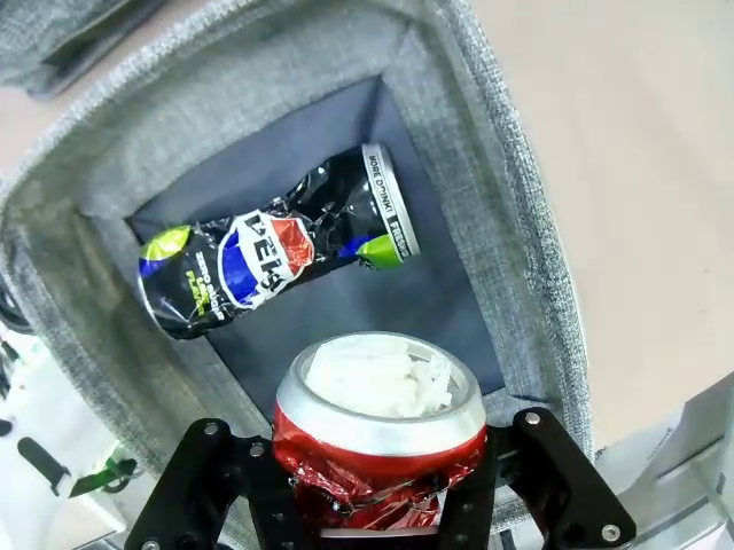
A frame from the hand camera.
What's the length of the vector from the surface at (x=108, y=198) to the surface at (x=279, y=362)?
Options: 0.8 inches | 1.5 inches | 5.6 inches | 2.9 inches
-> 5.6 inches
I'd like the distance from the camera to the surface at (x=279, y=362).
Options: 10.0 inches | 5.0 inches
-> 10.0 inches
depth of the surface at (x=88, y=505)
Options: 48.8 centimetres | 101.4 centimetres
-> 48.8 centimetres
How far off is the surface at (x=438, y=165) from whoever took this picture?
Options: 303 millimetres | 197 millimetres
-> 197 millimetres
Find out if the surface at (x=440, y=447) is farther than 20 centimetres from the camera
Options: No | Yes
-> No
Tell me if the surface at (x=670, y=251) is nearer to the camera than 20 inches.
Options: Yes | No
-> Yes
